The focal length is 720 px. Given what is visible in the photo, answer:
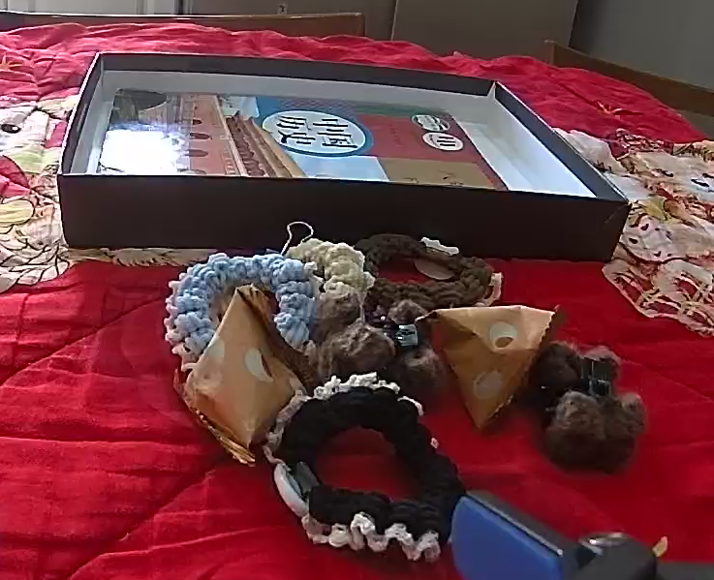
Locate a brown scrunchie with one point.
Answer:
[433, 272]

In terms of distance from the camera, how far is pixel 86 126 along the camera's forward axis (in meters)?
0.428

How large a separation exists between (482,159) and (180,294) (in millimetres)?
286

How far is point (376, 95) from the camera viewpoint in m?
0.560

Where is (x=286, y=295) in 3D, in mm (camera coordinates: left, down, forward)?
(29, 2, 291)

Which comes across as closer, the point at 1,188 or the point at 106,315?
the point at 106,315

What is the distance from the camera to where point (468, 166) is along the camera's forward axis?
19.39 inches

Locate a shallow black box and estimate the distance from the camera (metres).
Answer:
[336,214], 0.366 metres

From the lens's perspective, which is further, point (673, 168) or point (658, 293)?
point (673, 168)

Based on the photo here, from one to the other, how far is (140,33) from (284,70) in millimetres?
217

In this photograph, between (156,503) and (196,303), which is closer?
(156,503)

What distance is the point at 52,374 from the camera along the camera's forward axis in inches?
10.48

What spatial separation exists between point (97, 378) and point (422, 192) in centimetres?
18.9

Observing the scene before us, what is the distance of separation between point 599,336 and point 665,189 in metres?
0.263

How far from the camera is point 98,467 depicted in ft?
0.755

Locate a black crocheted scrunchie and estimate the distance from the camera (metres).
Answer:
(375, 469), 0.252 metres

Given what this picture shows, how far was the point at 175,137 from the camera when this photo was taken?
1.496ft

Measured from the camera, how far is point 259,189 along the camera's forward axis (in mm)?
348

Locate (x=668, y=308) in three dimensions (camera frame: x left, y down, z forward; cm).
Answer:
(-18.3, 0.9, 39.3)

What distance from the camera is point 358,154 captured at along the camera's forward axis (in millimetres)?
481

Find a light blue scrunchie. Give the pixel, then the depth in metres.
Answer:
(293, 297), 0.291 metres
